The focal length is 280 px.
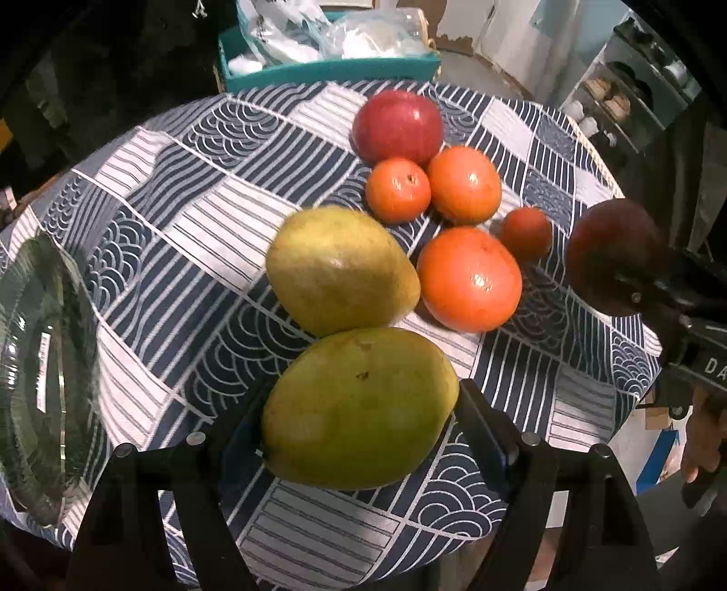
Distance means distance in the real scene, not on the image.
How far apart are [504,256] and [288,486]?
0.576ft

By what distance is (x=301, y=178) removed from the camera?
7.49 inches

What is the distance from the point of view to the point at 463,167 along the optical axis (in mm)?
167

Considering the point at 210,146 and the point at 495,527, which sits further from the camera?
the point at 210,146

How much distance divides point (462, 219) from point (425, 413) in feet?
0.50

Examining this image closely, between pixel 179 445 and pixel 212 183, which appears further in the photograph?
pixel 212 183

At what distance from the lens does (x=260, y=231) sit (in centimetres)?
17.3

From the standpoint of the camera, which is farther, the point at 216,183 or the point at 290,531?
the point at 216,183

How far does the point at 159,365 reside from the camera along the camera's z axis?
4.92 inches

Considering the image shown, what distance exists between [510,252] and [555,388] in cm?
11.1

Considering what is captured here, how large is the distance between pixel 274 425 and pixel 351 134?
0.22 metres

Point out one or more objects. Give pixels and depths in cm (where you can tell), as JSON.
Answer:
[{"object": "glass dish", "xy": [41, 363]}, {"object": "red apple", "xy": [397, 127], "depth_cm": 16.4}]

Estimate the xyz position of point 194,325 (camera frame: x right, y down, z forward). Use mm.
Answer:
(-97, 11, 141)

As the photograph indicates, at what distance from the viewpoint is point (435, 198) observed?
0.18 meters

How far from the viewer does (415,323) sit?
0.577 ft

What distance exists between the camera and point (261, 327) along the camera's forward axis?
15.5cm

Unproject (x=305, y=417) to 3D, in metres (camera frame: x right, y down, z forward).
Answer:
(-0.017, 0.033, 0.077)

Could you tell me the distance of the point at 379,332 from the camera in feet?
0.32
